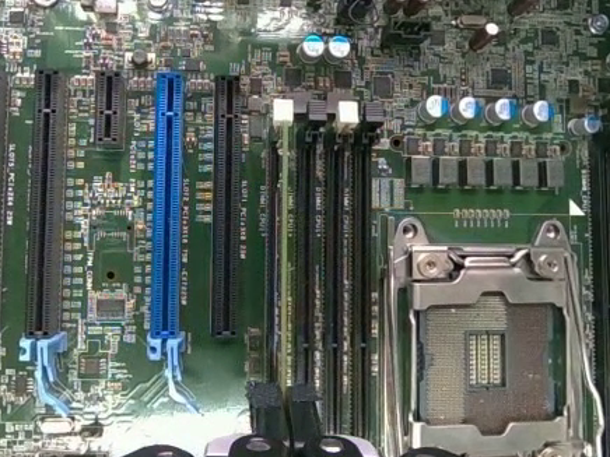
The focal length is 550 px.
[INFO] measured depth of the CPU socket at column 484, row 347: 8.2in
[INFO] lens-to-point column 139, row 350 distance: 7.5in
[INFO] point column 568, row 119 vs point column 31, row 192 depth delta: 1.5in
[INFO] sensor-to-point column 419, row 280 distance: 8.0in
[INFO] point column 150, row 169 depth (from camera): 7.5in
